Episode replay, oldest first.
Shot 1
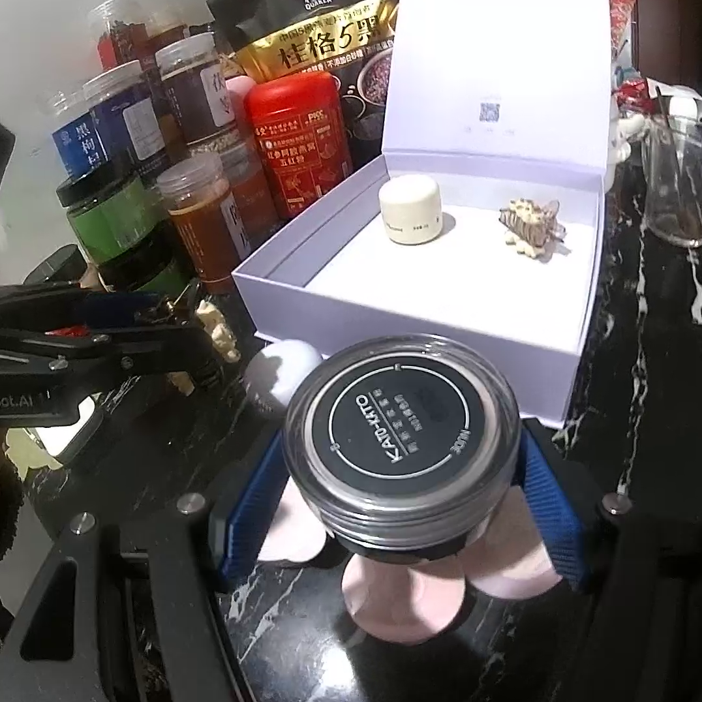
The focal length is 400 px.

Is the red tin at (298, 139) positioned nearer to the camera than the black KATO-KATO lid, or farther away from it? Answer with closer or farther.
farther
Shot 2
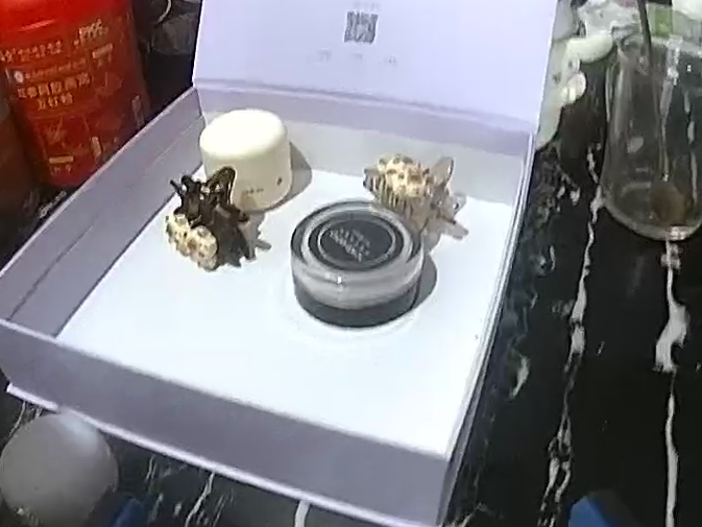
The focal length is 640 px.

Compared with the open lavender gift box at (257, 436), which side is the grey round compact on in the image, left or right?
left
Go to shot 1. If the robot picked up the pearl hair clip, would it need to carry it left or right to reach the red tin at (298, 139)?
left
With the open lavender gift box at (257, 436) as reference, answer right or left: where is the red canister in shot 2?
left
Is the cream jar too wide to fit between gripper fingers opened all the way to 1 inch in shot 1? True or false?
true
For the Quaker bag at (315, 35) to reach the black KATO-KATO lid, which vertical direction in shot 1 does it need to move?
down
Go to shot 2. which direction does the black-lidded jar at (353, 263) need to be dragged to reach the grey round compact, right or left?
left
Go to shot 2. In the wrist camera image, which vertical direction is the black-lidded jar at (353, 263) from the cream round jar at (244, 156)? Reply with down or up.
down
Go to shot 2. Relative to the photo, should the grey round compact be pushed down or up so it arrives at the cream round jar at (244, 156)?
up
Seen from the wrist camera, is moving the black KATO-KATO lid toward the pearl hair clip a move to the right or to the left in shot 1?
right
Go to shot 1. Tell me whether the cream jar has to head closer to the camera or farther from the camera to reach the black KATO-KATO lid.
closer
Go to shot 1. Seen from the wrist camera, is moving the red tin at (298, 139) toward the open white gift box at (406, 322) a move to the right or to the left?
right
